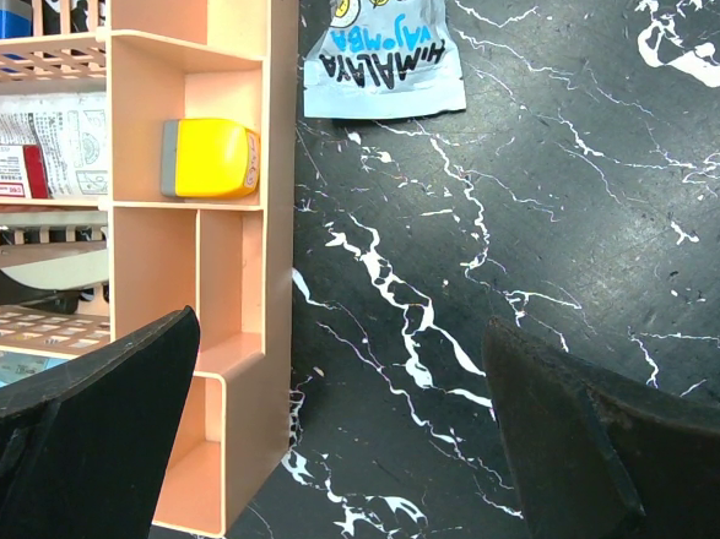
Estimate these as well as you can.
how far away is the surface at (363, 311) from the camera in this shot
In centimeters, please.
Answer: 29.7
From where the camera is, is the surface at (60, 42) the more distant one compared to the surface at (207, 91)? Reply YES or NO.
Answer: NO
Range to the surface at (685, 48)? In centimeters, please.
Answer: 24.5
